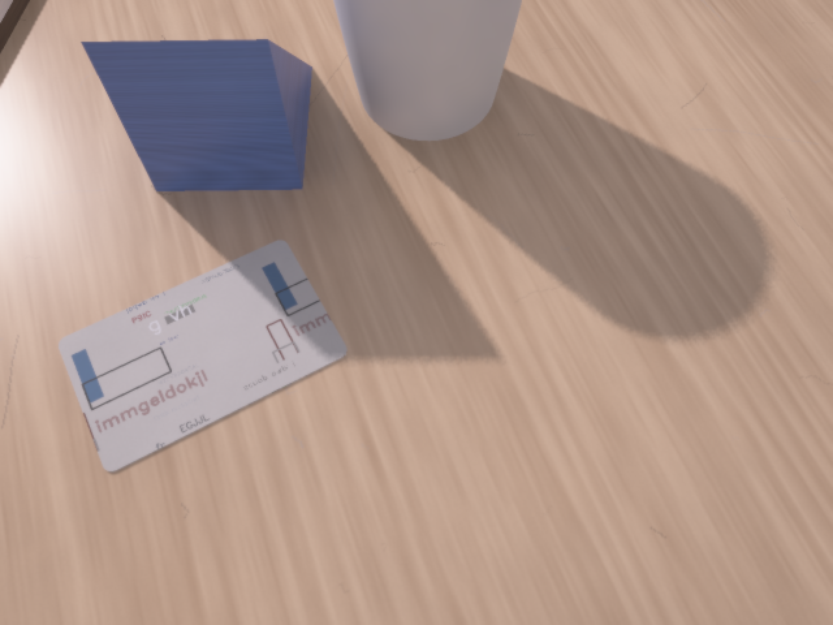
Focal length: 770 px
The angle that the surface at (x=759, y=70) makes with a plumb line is 90°.
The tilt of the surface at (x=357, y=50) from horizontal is 83°.
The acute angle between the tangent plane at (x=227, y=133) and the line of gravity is 0°.
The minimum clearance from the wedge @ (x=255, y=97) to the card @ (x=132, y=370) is 0.02 m.
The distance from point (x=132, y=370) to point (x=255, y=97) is 0.10 m.
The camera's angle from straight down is 28°.
